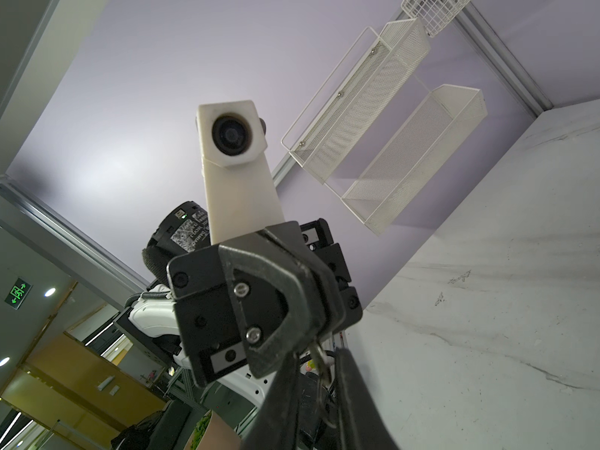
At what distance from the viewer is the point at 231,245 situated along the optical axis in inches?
5.00

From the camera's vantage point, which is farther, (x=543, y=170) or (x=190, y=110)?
(x=190, y=110)

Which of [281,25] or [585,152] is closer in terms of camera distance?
[585,152]

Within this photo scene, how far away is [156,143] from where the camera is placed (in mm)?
649

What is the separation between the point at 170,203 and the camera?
0.682 metres

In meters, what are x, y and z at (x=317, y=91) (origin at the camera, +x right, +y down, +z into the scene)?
(0.042, -0.300, 0.596)

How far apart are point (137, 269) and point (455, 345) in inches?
30.30

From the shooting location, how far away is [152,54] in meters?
0.602

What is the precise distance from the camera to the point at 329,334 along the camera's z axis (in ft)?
0.280

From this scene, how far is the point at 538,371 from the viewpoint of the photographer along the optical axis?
28.3 cm

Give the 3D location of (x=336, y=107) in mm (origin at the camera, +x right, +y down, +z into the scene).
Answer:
(89, -265, 595)

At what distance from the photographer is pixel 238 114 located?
14.3cm

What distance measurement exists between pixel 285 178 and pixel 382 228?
27.2 centimetres

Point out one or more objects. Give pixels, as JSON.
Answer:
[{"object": "green exit sign", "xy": [18, 291]}]

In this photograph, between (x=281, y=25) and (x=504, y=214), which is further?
(x=281, y=25)

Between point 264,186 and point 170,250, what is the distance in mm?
108

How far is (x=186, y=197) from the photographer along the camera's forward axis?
2.214ft

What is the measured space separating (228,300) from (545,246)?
46.6 centimetres
